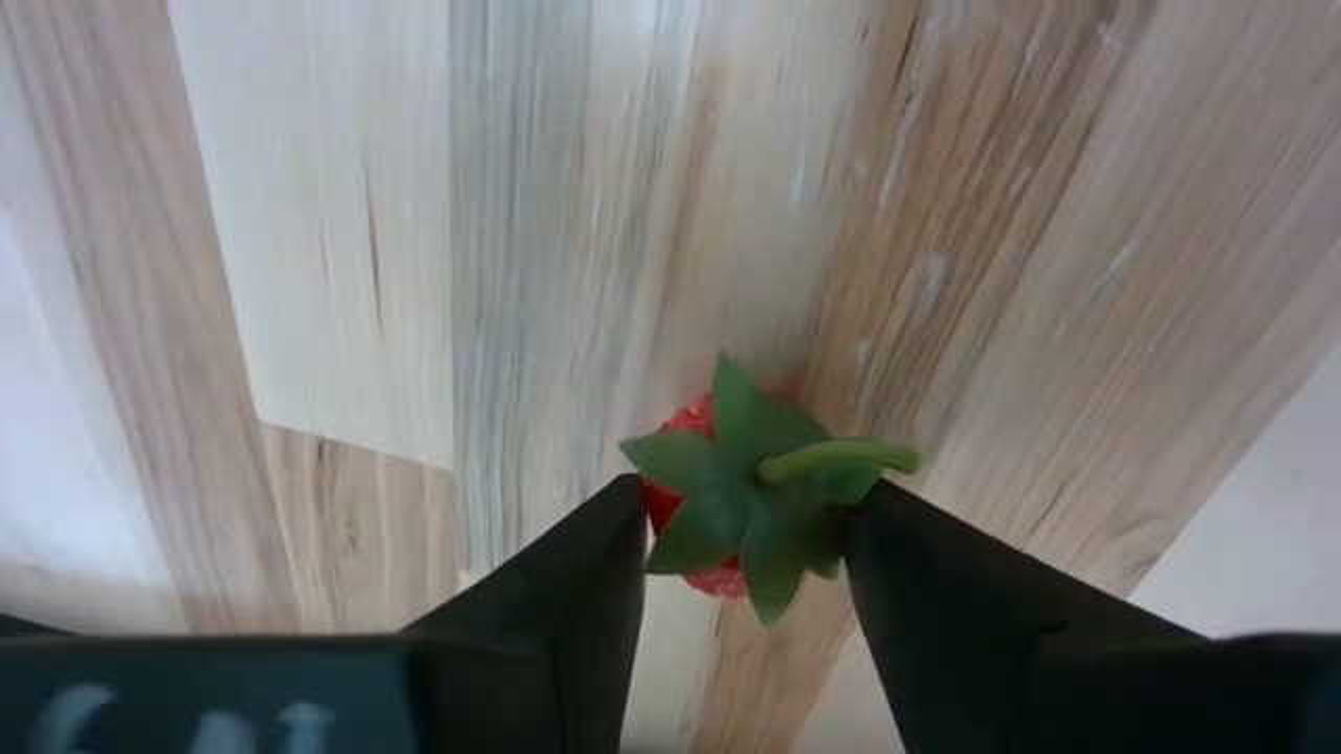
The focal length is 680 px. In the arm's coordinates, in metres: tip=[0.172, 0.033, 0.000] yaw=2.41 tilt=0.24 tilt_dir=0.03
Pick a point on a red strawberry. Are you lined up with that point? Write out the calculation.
Red strawberry: at (719, 583)
Spot straight below the gripper: (740, 502)
Offset right in the image ≈ -0.001 m
Offset up in the image ≈ -0.008 m
Image right, in the arm's axes = (cos(yaw), sin(yaw)) = (cos(2.41), sin(2.41)) = (-0.744, 0.668)
Image up, in the arm's axes = (-sin(yaw), cos(yaw)) = (-0.668, -0.744)
Move = offset right * image right + offset up * image up = -0.001 * (-0.744, 0.668) + (-0.008) * (-0.668, -0.744) = (0.006, 0.005) m
Target = tip + move = (0.172, 0.033) + (0.006, 0.005) = (0.178, 0.038) m
Length of the move = sqrt(0.006^2 + 0.005^2) = 0.008 m
Lined up (within 0.02 m)? 0.008 < 0.02, so yes
